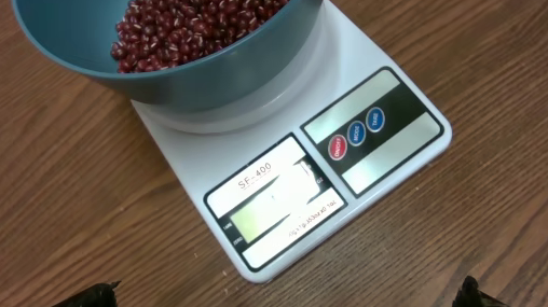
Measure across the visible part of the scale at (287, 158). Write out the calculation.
Real size ≈ 15.1 cm
Opposite edges: (191, 198), (392, 62)
Apparent size = sqrt((392 - 191)^2 + (198 - 62)^2) = 243 px
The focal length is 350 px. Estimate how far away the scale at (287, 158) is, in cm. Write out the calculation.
Distance = focal length * real size / apparent size = 350 * 15.1 / 243 = 21.7 cm
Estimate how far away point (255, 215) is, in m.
0.205
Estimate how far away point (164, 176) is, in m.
0.243
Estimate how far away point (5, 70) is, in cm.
29.9
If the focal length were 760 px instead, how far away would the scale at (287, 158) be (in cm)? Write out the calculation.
Distance = focal length * real size / apparent size = 760 * 15.1 / 243 = 47.2 cm
